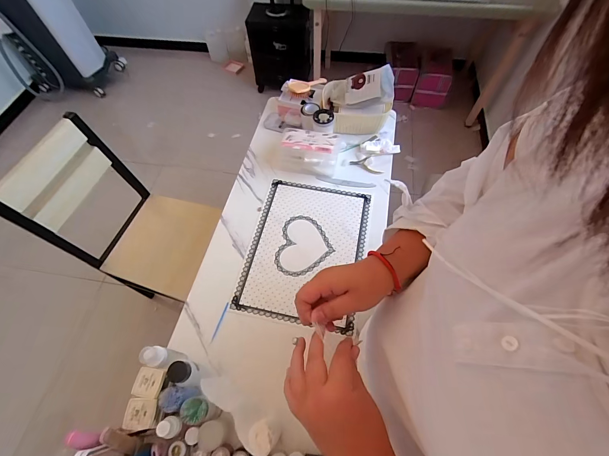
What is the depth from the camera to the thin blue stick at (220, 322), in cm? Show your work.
Opposite edges: (229, 302), (211, 342)
Physical span across the line of sight ≈ 10.2 cm
Span in the image = sqrt((229 - 211)^2 + (342 - 302)^2) = 44 px
Focal length ≈ 290 px
Depth = focal length * physical span / span in the image = 290 * 10.2 / 44 = 67.2 cm
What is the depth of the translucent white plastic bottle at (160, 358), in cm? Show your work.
Opposite edges: (138, 354), (187, 359)
Physical span across the line of sight ≈ 9.4 cm
Span in the image = sqrt((187 - 138)^2 + (359 - 354)^2) = 49 px
Depth = focal length * physical span / span in the image = 290 * 9.4 / 49 = 55.6 cm
